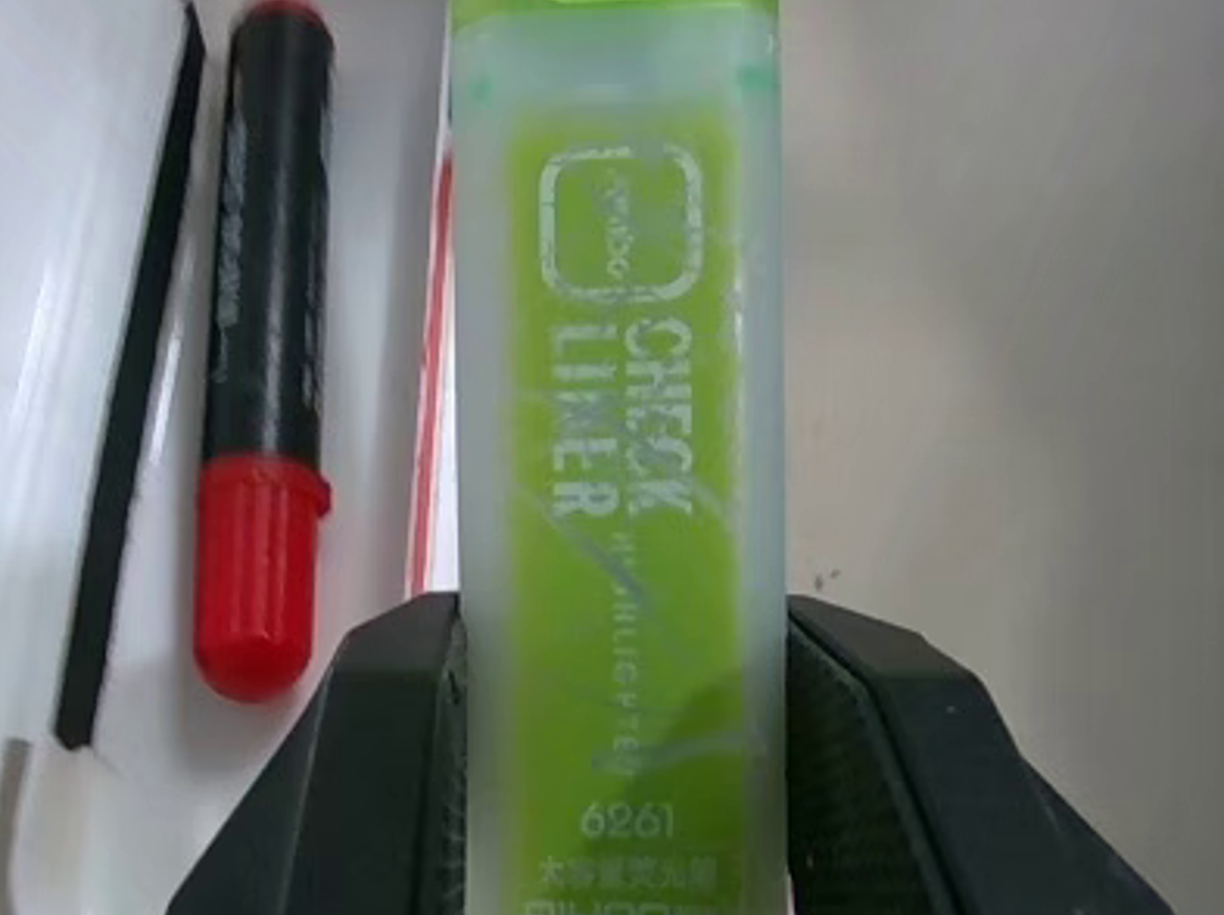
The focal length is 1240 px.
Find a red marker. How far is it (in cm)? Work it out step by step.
Pixel: (263, 493)
Edges: (211, 343), (320, 350)
Size in the image = sqrt((320 - 211)**2 + (350 - 343)**2) = 109 px
Physical size ~ 1.6 cm
Depth = focal length * physical size / size in the image = 1240 * 1.6 / 109 = 18.2 cm
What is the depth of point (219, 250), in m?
0.190
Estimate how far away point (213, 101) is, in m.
0.213
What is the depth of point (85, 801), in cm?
16.3
